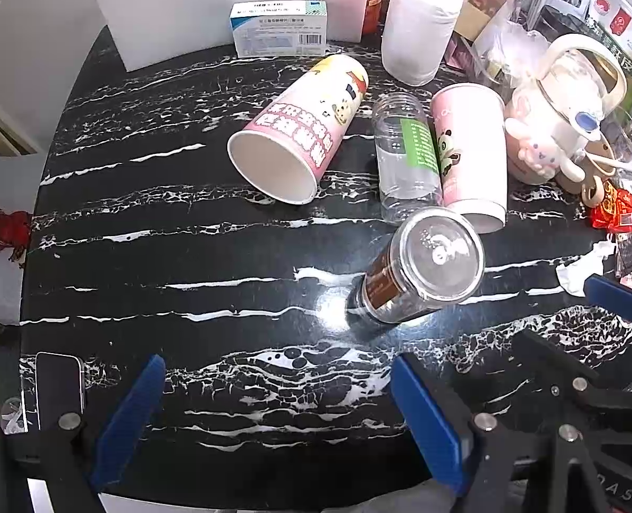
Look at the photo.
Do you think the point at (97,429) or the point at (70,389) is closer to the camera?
the point at (97,429)

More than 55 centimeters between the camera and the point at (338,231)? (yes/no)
no

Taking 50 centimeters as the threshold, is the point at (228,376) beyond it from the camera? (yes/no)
no

